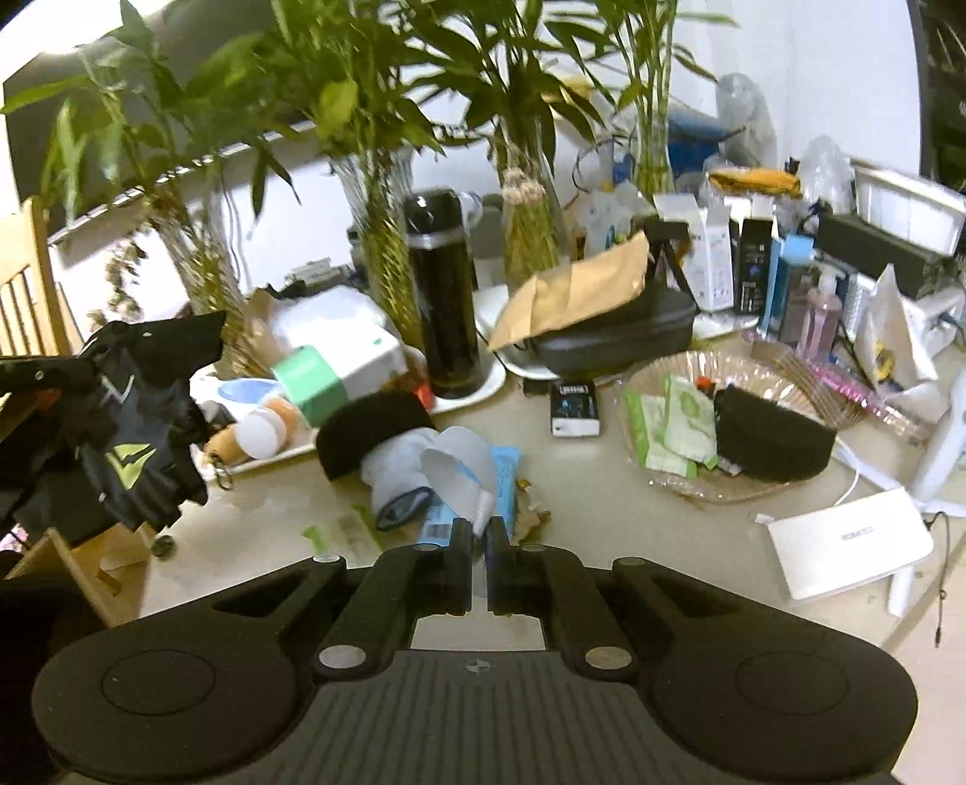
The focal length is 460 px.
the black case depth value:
46 cm
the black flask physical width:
6 cm
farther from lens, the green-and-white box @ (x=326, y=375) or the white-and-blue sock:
the green-and-white box
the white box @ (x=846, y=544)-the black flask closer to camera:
the white box
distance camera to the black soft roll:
41 cm
